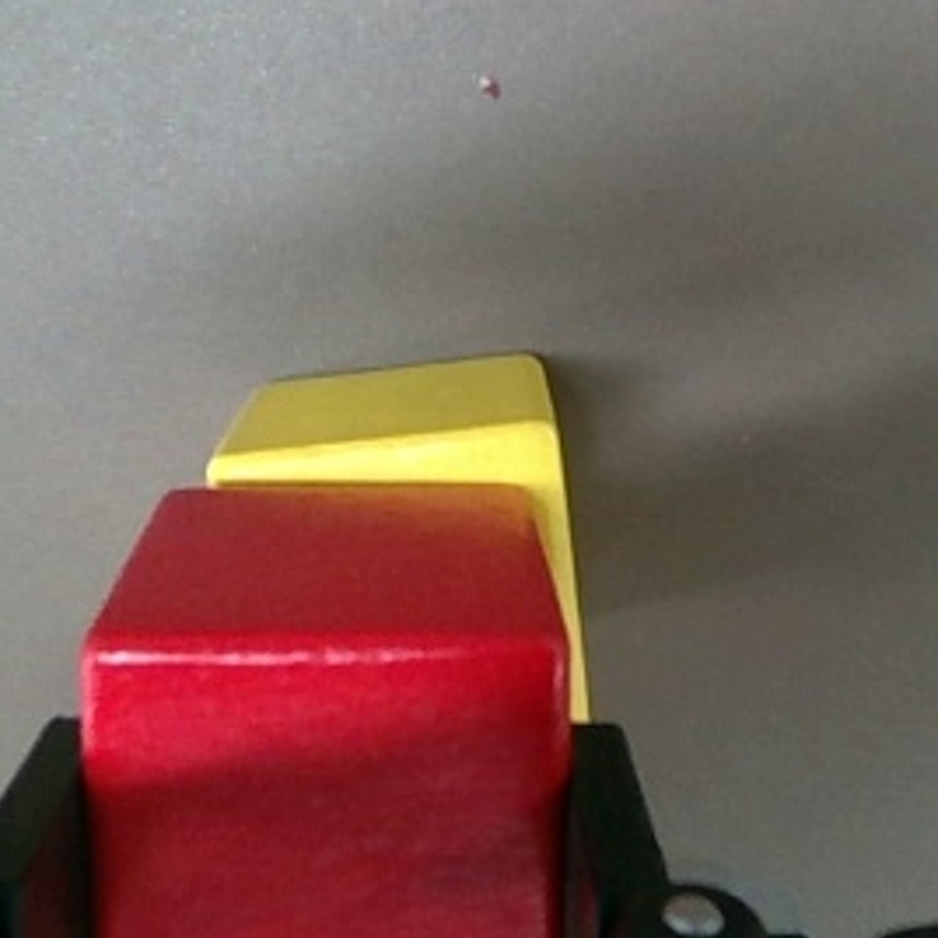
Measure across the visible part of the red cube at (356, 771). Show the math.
True span ≈ 5.0 cm
Opposite edges: (82, 771), (568, 771)
Span in pixels = 568 − 82 = 486 px
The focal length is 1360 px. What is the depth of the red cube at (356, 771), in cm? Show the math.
Distance = focal length × true span ÷ span in pixels = 1360 × 5.0 ÷ 486 = 14.0 cm
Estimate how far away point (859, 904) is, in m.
0.244
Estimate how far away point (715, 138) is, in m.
0.220
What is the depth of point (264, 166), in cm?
22.3
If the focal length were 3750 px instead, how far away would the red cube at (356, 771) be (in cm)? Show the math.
Distance = focal length × true span ÷ span in pixels = 3750 × 5.0 ÷ 486 = 38.6 cm
